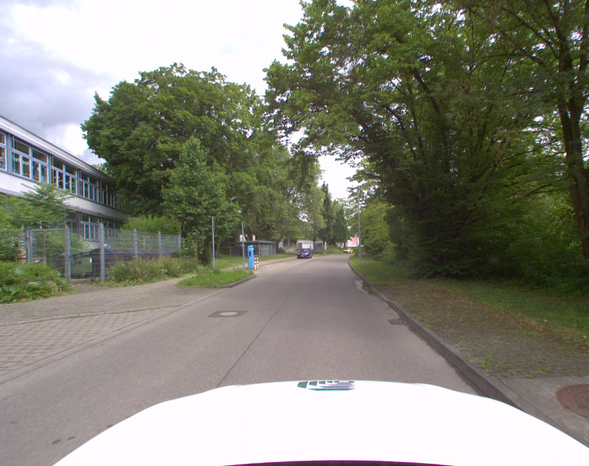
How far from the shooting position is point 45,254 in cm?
1750

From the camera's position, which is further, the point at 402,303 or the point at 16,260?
the point at 16,260

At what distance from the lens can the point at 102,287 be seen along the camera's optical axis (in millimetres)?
13481

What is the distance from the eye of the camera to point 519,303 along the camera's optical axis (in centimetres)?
714

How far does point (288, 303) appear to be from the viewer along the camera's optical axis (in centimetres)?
977

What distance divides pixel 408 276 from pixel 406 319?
27.4ft

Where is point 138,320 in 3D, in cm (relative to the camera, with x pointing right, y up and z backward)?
(-325, -182, -759)

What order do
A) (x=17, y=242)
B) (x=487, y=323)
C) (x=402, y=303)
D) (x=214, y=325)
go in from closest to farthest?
(x=487, y=323) < (x=214, y=325) < (x=402, y=303) < (x=17, y=242)

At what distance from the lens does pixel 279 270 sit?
2434cm

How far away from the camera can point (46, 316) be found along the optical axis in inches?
333

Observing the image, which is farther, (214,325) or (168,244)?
(168,244)

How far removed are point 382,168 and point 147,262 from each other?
34.4 feet

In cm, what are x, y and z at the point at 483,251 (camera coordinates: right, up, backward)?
(777, -74, -1370)

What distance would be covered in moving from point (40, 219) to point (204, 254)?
9087mm

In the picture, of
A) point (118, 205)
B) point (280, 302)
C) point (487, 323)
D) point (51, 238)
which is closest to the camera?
point (487, 323)

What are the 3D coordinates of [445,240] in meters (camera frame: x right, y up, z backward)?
(5.79, -0.28, -12.94)

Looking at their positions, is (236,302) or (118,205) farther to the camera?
(118,205)

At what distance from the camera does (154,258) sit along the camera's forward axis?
1683 centimetres

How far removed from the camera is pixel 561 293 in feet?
27.5

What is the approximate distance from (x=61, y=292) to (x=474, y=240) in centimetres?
1521

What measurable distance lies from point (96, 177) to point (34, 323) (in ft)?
109

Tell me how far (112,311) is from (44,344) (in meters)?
2.93

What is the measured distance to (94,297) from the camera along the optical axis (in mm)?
10755
